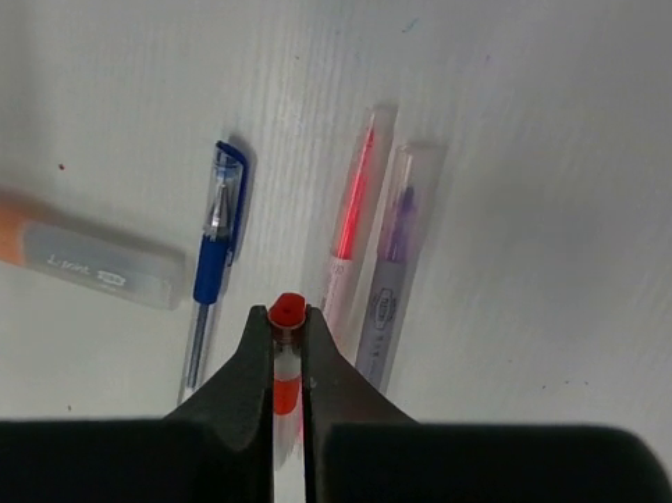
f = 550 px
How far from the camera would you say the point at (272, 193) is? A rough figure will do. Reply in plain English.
About 20 cm from the camera.
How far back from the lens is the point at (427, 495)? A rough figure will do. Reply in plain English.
Estimated at 3 cm.
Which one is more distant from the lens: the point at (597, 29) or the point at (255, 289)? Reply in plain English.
That would be the point at (255, 289).
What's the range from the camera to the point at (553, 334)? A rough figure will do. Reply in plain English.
I'd estimate 19 cm.
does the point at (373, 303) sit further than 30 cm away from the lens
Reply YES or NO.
NO.
